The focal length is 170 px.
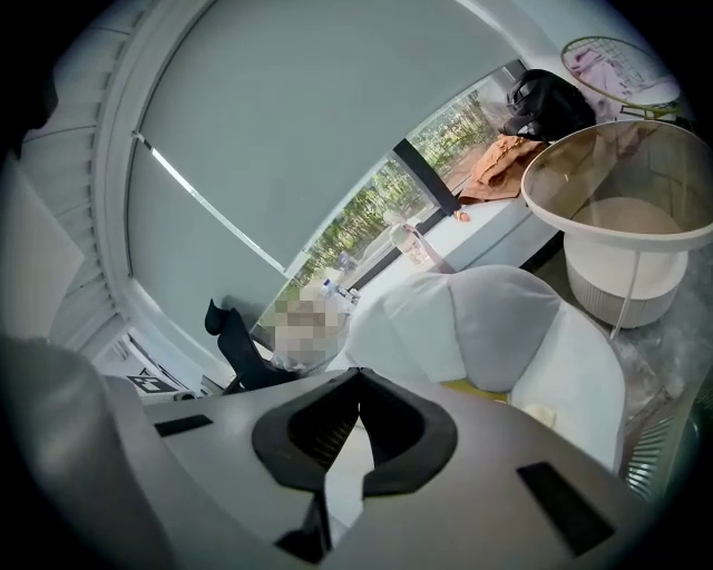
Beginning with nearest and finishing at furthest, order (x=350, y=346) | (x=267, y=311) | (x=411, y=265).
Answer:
(x=350, y=346)
(x=411, y=265)
(x=267, y=311)

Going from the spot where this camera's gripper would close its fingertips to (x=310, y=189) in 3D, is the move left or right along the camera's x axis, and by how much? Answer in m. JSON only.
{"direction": "left", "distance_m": 0.213}

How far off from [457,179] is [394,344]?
3.040 feet

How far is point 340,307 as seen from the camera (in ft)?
2.79

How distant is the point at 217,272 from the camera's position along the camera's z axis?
3.080ft

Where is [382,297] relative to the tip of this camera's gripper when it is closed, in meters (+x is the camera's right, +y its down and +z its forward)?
(0.091, -0.013, 0.500)

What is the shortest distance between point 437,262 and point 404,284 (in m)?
0.17

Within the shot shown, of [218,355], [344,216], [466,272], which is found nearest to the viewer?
[466,272]

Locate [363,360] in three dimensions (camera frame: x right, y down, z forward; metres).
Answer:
(0.016, 0.279, 0.608)

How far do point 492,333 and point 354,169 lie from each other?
0.74 meters

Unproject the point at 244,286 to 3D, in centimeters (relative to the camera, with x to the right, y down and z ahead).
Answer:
(-75.3, -0.1, 97.9)

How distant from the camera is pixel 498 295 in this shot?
302 mm

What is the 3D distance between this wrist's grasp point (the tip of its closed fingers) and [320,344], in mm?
831

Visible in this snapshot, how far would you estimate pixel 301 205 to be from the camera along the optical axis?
2.345ft

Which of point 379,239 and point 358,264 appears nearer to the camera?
point 379,239

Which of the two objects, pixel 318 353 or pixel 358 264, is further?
pixel 358 264

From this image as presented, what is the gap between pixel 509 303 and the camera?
27.9cm

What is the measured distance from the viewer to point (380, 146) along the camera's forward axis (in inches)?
22.21

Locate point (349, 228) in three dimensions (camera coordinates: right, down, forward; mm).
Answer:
(-65, -370, 1037)

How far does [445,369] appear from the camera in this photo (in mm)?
448

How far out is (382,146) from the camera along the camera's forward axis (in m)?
0.56

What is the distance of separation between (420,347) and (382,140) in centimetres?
79.0

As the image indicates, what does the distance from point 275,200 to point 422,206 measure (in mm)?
769

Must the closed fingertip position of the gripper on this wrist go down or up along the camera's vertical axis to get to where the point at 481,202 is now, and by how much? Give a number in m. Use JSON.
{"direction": "up", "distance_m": 0.411}

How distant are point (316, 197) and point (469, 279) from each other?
26.84 inches

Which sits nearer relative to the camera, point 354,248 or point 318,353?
point 318,353

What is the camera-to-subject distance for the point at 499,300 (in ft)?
0.98
